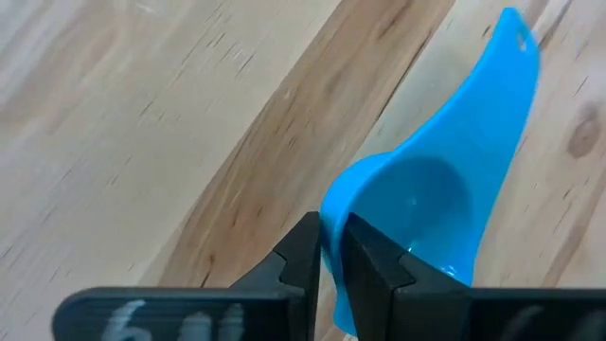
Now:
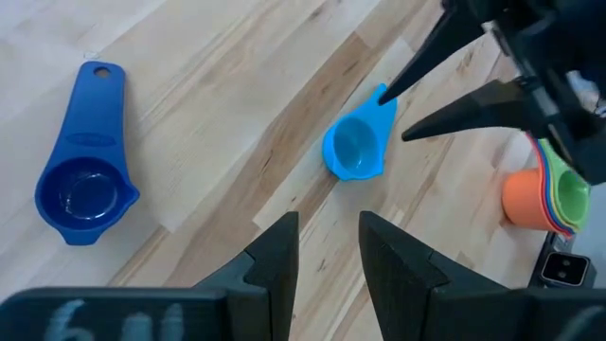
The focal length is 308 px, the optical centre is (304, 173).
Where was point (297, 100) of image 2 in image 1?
[268, 122]
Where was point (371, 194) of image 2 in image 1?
hidden
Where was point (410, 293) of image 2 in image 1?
on the gripper
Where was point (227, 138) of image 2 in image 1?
[98, 248]
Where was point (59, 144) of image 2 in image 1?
out of view
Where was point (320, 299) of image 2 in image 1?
out of view
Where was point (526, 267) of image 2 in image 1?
out of view
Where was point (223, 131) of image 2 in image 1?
[86, 232]
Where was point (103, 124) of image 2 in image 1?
out of view
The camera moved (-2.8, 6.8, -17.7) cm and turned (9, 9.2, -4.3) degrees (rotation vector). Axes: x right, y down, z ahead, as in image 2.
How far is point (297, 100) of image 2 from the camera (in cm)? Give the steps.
In image 1: (268, 122)
Lens distortion: small
With the camera's turn undone = (268, 122) rotated by (-9, -9.2, 4.3) degrees = (220, 166)
Shift in x = 220 - 297 = -77 px
Pixels from centre = 220 - 304 = -84 px
Depth = (focal length × move right - pixels from centre × move ahead) / shift = (308 × (-2.8) - (-84) × (-17.7)) / (-77) = (-862.4 - 1486.8) / (-77) = -2349.2 / (-77) = 30.5 cm
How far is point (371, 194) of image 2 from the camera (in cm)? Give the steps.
In image 1: hidden, so can't triangulate
Depth by eye ≈ 32.7 cm
